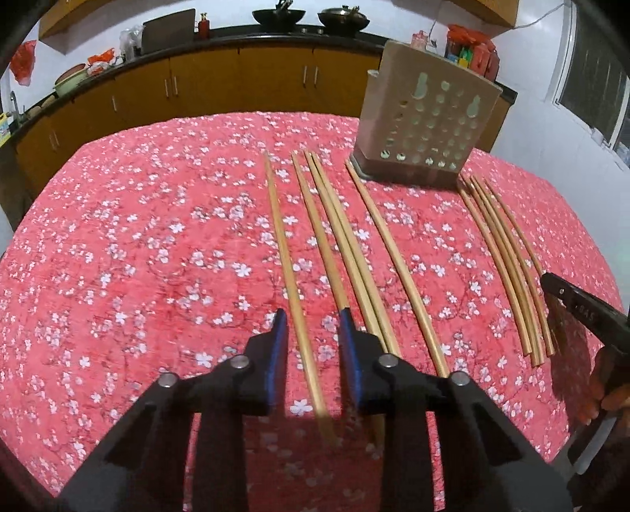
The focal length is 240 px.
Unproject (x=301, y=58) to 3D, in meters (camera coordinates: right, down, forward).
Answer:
(-0.062, -1.006, 0.925)

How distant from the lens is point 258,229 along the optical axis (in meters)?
0.18

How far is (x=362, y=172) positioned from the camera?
0.23m

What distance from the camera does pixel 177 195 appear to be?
19.2 centimetres

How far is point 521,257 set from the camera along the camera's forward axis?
0.630 ft

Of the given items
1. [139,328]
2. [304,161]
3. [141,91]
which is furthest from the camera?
[141,91]

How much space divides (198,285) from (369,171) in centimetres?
18.7

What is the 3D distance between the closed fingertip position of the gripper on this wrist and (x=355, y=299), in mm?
33

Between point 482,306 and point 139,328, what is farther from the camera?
point 482,306

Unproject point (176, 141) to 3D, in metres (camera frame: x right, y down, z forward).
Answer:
(-0.181, -0.152, 0.256)

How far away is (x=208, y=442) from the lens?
0.04 metres

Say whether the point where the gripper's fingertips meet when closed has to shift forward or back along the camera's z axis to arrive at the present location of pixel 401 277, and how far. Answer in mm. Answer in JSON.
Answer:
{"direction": "forward", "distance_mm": 30}

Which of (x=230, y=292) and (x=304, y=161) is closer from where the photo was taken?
(x=230, y=292)

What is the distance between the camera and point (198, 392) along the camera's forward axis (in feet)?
0.21

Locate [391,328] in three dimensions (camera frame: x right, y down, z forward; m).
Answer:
(0.046, 0.042, 0.133)

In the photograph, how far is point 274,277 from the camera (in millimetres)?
152

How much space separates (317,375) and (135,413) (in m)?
0.09

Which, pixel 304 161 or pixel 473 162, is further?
pixel 473 162

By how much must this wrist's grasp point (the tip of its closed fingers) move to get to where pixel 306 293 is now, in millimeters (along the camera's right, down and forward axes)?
(-4, -12, 17)

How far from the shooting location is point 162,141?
0.845 ft

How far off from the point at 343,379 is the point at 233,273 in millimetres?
94

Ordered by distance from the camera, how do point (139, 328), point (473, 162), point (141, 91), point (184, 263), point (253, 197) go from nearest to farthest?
point (139, 328) → point (184, 263) → point (253, 197) → point (473, 162) → point (141, 91)

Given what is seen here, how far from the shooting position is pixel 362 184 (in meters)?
0.22

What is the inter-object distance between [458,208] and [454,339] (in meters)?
0.15

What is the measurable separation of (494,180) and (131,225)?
1.600ft

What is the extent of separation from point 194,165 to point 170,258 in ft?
0.41

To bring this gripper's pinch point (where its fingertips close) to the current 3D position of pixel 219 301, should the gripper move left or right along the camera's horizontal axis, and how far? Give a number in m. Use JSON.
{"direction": "left", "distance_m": 0.057}
